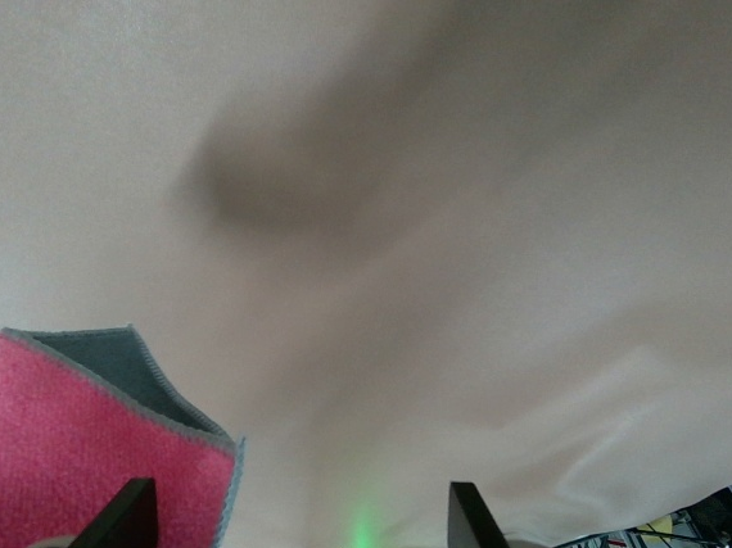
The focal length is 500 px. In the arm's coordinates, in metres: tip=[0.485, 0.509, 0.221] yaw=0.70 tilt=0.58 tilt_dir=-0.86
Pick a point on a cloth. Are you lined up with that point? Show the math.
Cloth: pixel (41, 449)
Spot straight below the gripper: (315, 189)
Error right in the picture ≈ -0.089 m
Error up in the picture ≈ 0.009 m, after correcting for the viewing angle (in raw pixels, the point is below the landing spot)
Picture right, in the arm's axes = (cos(yaw), sin(yaw)) = (cos(0.70), sin(0.70)) = (0.765, 0.644)
Picture up, in the arm's axes = (-sin(yaw), cos(yaw)) = (-0.644, 0.765)
Move = error right × picture right + error up × picture up = -0.089 × (0.765, 0.644) + 0.009 × (-0.644, 0.765) = (-0.074, -0.050) m
Goal = tip + move = (0.485, 0.509) + (-0.074, -0.050) = (0.411, 0.459) m
Distance to move = √((-0.074)² + (-0.050)²) = 0.089 m
Lined up (within 0.02 m)? 0.089 ≥ 0.02, so no
